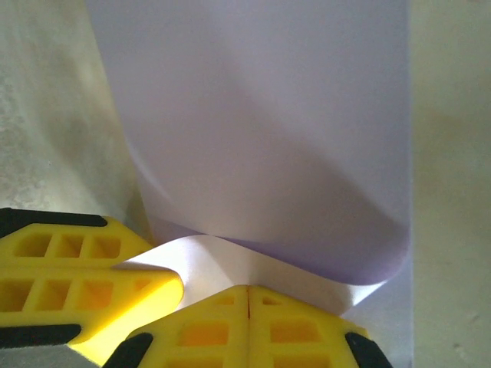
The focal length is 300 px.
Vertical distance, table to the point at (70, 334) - 4.3cm
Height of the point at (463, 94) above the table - 0.0cm
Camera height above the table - 5.6cm
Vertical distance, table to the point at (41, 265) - 4.0cm
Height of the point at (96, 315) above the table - 3.4cm
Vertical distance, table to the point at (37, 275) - 4.2cm
